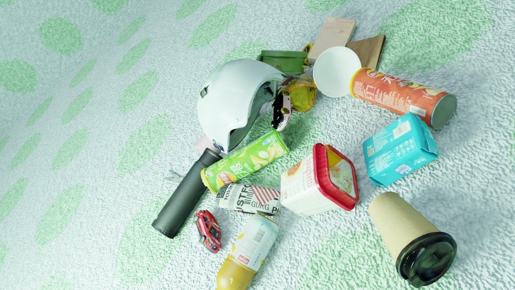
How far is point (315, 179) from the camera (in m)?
0.660
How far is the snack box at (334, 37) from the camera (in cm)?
99.6
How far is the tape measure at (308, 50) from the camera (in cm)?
104.1
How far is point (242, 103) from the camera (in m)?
0.812
